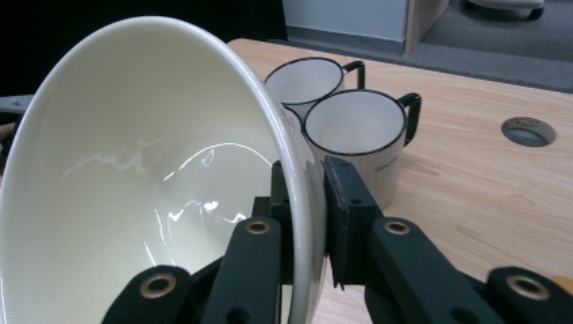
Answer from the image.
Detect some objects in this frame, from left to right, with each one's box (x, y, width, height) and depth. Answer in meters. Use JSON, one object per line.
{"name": "white mug", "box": [265, 57, 100, 63], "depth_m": 0.347}
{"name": "white mug", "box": [303, 89, 119, 119], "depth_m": 0.284}

